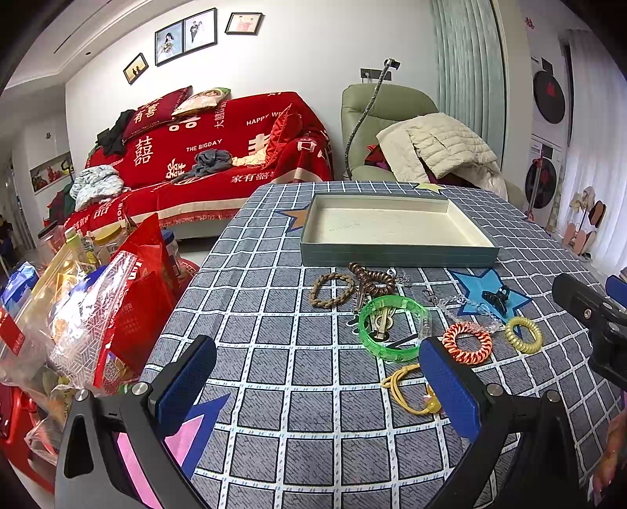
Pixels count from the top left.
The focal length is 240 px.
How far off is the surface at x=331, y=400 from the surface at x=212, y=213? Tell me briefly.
Approximately 1249 mm.

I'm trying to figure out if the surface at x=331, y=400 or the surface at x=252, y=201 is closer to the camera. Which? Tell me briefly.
The surface at x=331, y=400 sits closer.

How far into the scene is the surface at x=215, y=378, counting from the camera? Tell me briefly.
About 188 mm.

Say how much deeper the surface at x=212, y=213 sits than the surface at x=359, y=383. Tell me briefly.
Estimated 1022 mm.

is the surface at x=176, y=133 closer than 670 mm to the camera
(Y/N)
N

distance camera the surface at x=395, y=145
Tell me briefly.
I'd estimate 917 mm.

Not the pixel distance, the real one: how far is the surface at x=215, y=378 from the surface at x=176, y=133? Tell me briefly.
2017 mm or so.

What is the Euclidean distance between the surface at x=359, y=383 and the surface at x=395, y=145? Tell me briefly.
1018 mm or so.

